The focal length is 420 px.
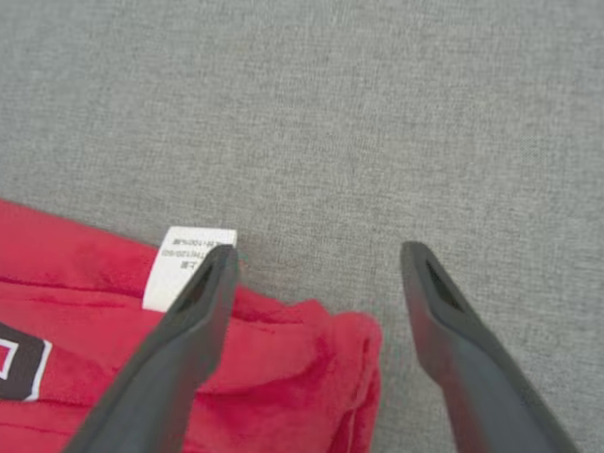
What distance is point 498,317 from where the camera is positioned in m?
0.154

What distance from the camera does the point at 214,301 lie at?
0.089 m

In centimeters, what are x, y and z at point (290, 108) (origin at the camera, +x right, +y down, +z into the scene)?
(-0.4, -5.3, 18.6)

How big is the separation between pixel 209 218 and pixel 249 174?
2.6 centimetres

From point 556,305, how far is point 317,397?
0.093m

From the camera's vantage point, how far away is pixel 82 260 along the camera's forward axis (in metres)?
0.176

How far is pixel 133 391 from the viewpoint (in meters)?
0.068

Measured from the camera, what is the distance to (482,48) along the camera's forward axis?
0.581 ft

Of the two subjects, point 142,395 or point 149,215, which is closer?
point 142,395

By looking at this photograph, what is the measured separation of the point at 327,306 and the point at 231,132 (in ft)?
0.290

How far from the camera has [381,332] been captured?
5.80 inches

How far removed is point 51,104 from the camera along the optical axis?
21.3cm

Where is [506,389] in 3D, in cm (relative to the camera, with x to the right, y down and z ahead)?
(3.4, 2.7, 6.8)

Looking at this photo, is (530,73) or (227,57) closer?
(530,73)

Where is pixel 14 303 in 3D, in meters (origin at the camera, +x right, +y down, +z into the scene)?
(-0.122, 0.033, 0.176)

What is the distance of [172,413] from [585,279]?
15.0 cm

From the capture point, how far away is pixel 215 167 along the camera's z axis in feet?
0.613

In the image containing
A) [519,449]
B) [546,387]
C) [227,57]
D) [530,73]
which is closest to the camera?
[519,449]

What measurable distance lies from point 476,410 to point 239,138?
0.491 feet

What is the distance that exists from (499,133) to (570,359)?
88 mm

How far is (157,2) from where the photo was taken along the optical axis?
0.707 feet

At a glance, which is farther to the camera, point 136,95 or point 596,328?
point 136,95

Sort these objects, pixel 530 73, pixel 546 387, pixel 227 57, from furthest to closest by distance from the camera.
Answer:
pixel 227 57 > pixel 530 73 > pixel 546 387
